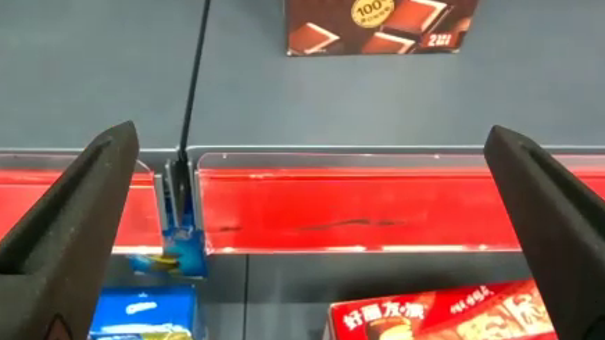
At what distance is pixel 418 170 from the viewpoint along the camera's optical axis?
0.634ft

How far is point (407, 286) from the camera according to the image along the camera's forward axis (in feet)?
1.941

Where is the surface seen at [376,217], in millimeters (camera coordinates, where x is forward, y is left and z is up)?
(203, -32, -21)

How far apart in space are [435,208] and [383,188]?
0.027 meters

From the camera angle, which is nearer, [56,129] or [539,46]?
[56,129]

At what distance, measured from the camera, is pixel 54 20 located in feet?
0.807

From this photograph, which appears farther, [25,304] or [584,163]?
[584,163]

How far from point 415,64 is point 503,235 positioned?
92 mm

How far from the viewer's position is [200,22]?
0.814 ft

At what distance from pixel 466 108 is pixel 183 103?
0.133 meters

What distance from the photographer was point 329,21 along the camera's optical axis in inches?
8.51

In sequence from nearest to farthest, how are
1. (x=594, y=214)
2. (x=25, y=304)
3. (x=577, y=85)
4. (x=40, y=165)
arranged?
(x=25, y=304) < (x=594, y=214) < (x=40, y=165) < (x=577, y=85)

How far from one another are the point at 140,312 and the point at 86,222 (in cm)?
39.0

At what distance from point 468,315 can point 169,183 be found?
0.375 meters

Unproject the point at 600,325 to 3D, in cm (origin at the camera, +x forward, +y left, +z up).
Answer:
(8.3, -5.2, -2.7)

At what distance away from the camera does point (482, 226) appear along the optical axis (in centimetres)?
21.0

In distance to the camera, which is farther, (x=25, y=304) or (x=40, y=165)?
(x=40, y=165)

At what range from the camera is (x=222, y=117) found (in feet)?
0.679

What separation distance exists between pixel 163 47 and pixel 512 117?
0.176 meters

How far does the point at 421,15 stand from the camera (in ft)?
0.717

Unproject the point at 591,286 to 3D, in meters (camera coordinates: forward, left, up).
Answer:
(0.085, -0.052, -0.021)

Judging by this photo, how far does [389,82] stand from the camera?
0.734ft

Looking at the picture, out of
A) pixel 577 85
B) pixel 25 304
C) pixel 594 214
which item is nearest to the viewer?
pixel 25 304
